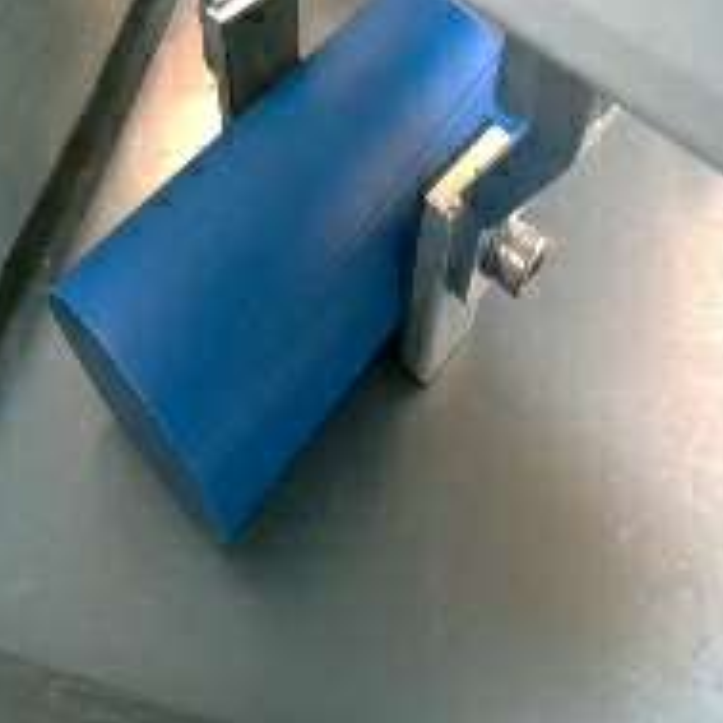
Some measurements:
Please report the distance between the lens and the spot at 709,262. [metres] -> 0.155
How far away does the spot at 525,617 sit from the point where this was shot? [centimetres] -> 11.4
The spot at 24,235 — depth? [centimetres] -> 14.4
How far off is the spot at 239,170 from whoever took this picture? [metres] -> 0.128
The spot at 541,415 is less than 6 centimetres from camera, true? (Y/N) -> N
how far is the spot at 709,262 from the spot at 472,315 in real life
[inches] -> 2.6
